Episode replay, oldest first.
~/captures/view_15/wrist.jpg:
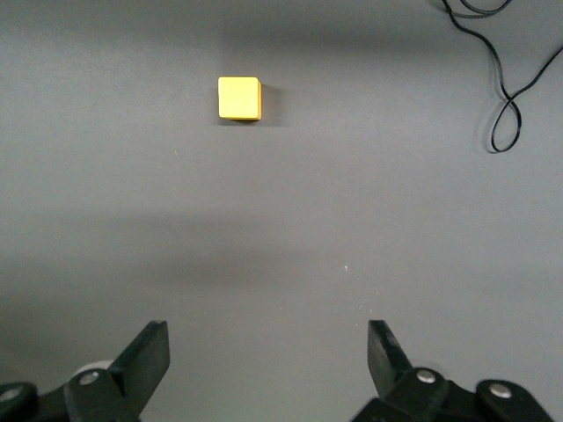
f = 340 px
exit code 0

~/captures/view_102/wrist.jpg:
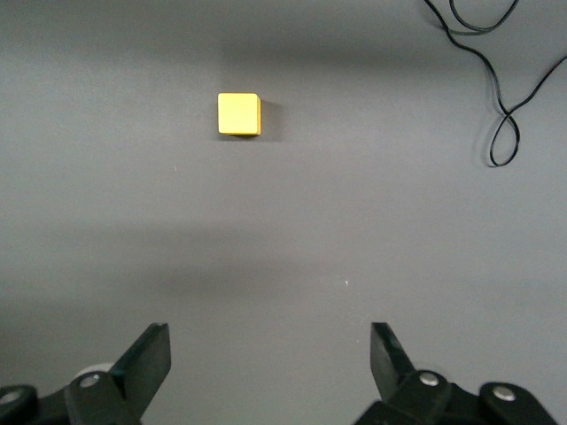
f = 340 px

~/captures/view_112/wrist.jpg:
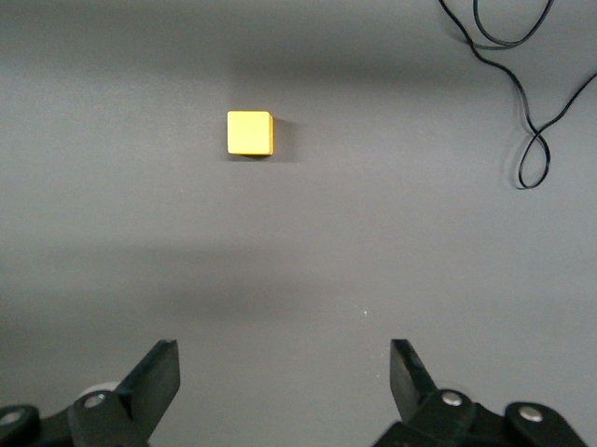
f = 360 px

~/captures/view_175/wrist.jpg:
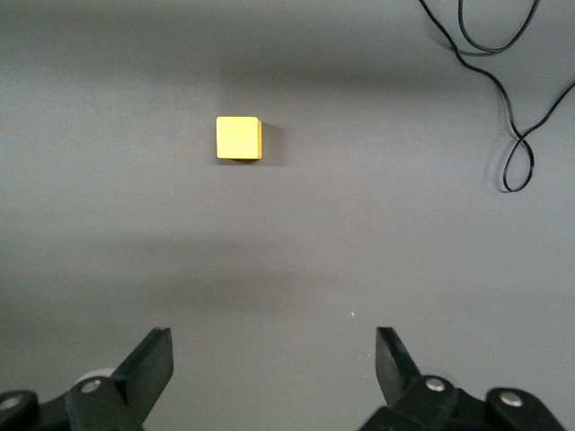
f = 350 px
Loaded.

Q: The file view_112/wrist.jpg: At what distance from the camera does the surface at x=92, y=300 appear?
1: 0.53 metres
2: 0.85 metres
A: 1
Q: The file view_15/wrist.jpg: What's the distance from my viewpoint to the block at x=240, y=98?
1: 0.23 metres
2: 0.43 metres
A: 2
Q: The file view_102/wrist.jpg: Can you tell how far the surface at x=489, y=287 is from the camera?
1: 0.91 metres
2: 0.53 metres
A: 2
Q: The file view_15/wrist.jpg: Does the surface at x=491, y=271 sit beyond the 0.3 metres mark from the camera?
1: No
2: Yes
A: 2
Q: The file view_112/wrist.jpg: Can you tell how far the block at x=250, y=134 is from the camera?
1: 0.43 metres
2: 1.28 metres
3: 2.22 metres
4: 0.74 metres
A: 1
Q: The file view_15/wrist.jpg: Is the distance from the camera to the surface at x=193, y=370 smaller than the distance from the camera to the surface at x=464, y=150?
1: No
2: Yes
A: 1
